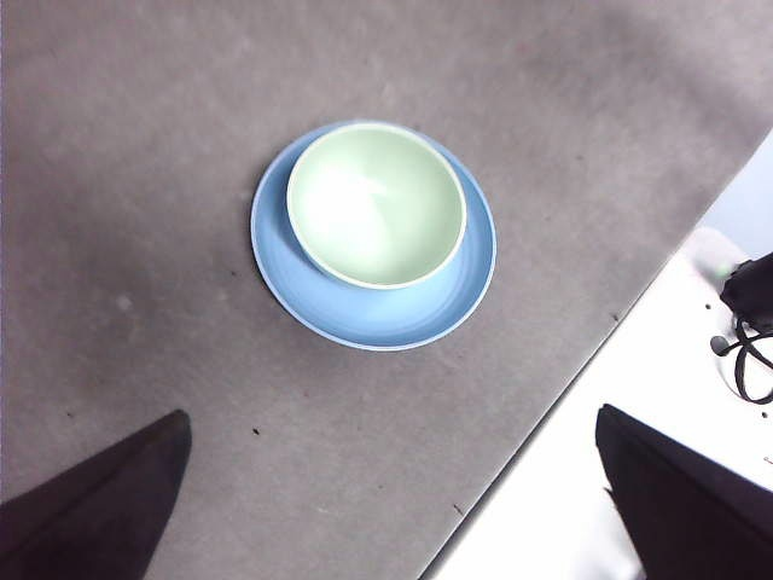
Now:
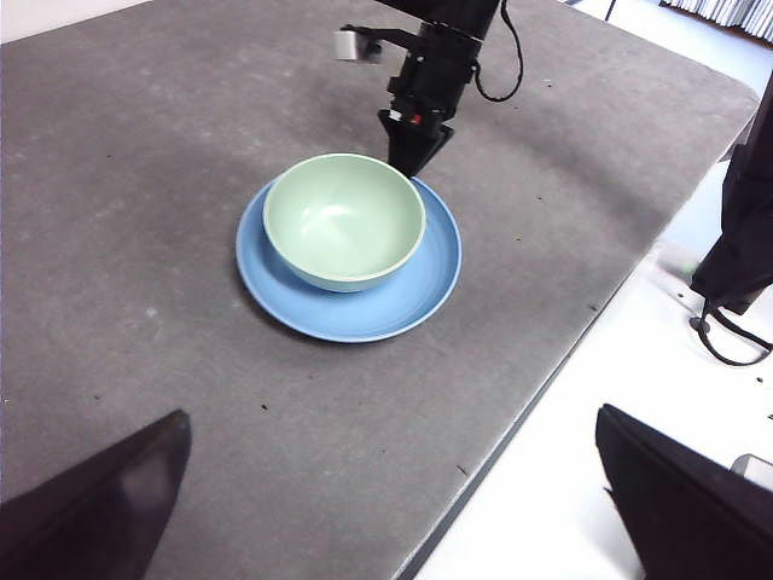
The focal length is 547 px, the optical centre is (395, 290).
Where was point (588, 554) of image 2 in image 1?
out of view
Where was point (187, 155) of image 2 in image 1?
[158, 65]
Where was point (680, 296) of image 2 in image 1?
[707, 308]
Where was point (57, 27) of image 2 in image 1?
out of view
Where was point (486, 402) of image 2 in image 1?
[489, 432]
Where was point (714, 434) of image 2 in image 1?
hidden
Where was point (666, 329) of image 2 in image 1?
[685, 348]
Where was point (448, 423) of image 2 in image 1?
[449, 455]
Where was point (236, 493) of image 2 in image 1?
[227, 532]
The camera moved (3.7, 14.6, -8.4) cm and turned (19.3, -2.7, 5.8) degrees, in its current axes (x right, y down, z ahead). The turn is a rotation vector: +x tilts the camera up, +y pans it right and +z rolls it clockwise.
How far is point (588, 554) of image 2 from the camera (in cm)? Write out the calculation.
Match in image 1: out of view, so can't triangulate
Estimated depth ≈ 38.8 cm
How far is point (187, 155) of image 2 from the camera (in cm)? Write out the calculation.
Match in image 1: (158, 65)
Lens distortion: small
Without the rotation = (158, 65) rotated by (-19.3, 2.7, -5.8) degrees = (192, 284)
Shift in y = 284 - 155 = 129 px
Pixels from centre = 284 - 290 = -6 px
Depth = (focal length × move down - pixels from centre × move ahead) / shift = (547 × 14.6 - (-6) × (-8.4)) / 129 = (7986.2 - 50.4) / 129 = 7935.8 / 129 = 61.5 cm
